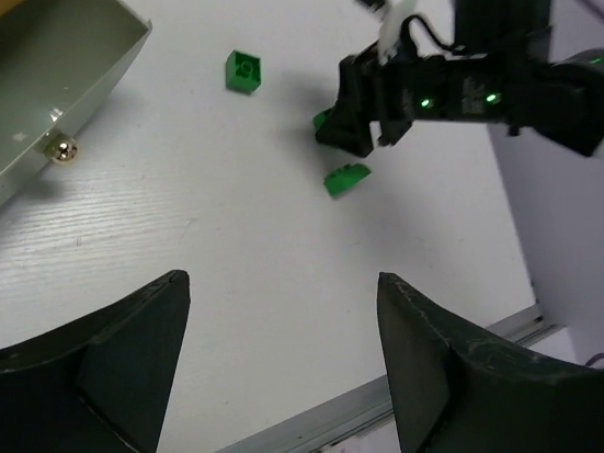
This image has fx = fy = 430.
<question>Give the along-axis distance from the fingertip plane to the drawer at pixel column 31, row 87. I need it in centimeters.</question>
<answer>22.0</answer>
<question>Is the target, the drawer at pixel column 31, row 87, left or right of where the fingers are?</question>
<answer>left</answer>
